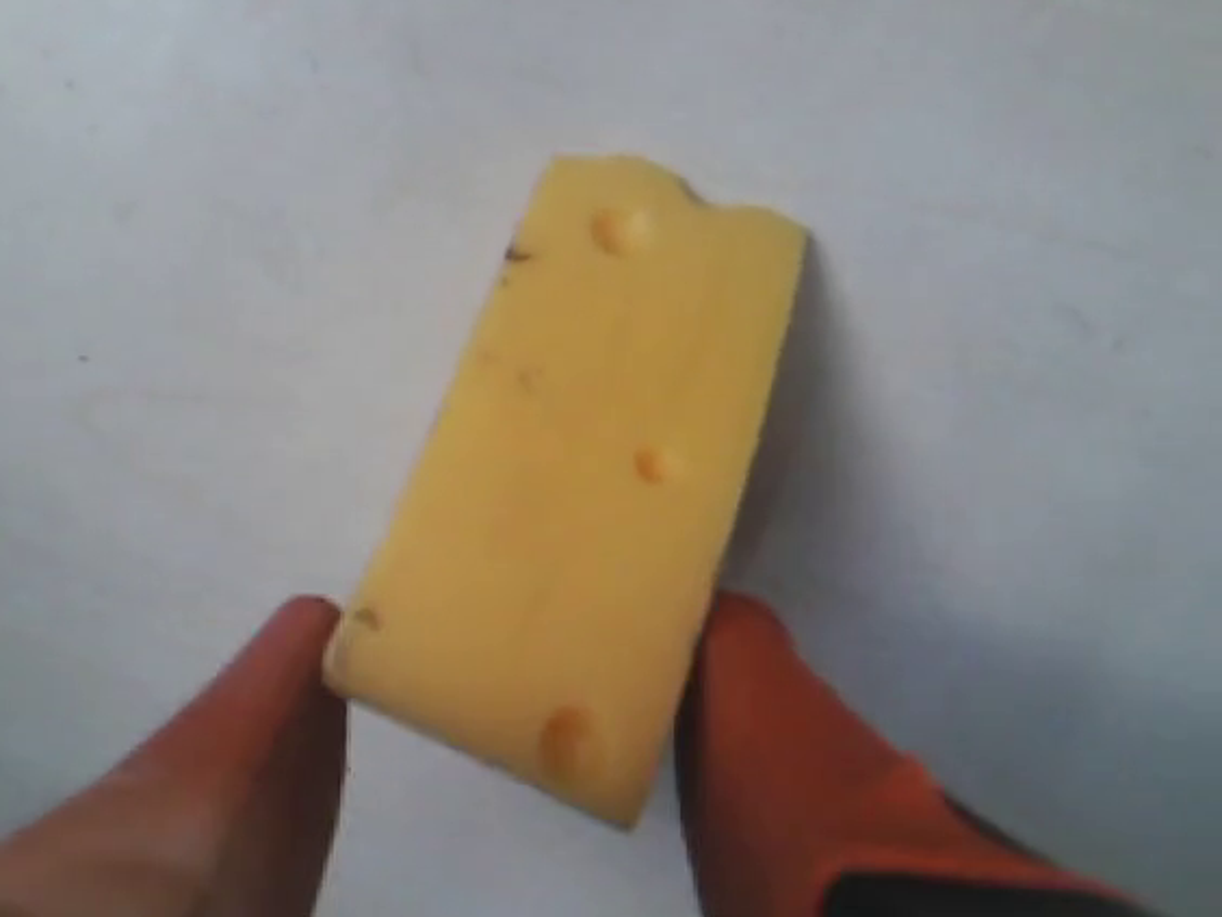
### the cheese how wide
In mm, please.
32 mm

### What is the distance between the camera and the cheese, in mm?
103 mm

